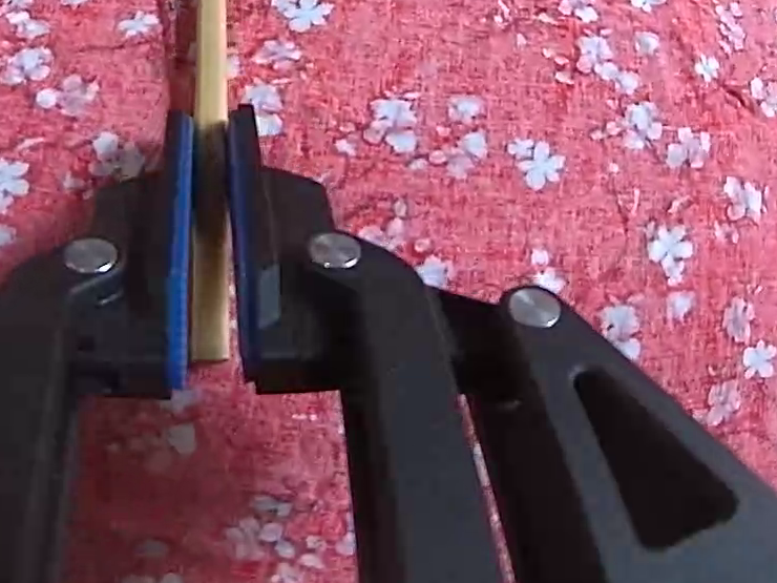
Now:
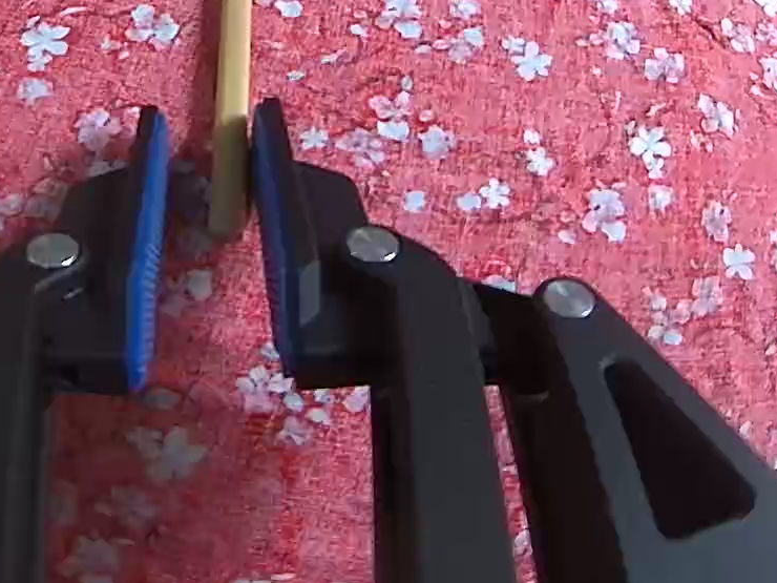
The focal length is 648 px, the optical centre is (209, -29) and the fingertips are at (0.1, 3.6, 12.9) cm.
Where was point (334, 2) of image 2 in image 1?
[317, 113]
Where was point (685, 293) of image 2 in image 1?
[700, 403]
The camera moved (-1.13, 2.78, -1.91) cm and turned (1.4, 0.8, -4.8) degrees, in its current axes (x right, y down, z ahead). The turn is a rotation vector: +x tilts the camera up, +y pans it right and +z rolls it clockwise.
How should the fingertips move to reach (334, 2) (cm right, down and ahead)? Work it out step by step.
Match in image 1: (317, 113)
Lens distortion: small
With the camera's turn undone = (317, 113) rotated by (-1.4, -0.8, 4.8) degrees = (295, 138)
Shift in y = 138 − 2 = 136 px
Pixels from centre = 138 − (-29) = 167 px
Depth = (focal length × move down − pixels from centre × move ahead) ÷ shift = (648 × 2.78 − 167 × (-1.91)) ÷ 136 = (1801.44 − (-318.97)) ÷ 136 = 2120.41 ÷ 136 = 15.6 cm
Right of the camera = (x − centre x) × depth ÷ focal length = (334 − 209) × 15.6 ÷ 648 = 3.0 cm
Down from the camera = (y − centre y) × depth ÷ focal length = (2 − (-29)) × 15.6 ÷ 648 = 0.7 cm
From the fingertips = (right, down, depth) − fingertips = (3.0, 0.7, 15.6) − (0.1, 3.6, 12.9) = (2.9, -2.9, 2.7) cm
Between the fingers? no
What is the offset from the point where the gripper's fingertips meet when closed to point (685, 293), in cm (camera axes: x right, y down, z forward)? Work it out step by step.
Match in image 1: (700, 403)
Lens distortion: too large to triangulate
Depth ≈ 9.6 cm
Right of the camera ≈ 10.0 cm
Down from the camera ≈ 6.8 cm
From the fingertips = (right, down, depth) − fingertips = (10.0, 6.8, 9.6) − (0.1, 3.6, 12.9) = (9.9, 3.2, -3.3) cm
Between the fingers? no
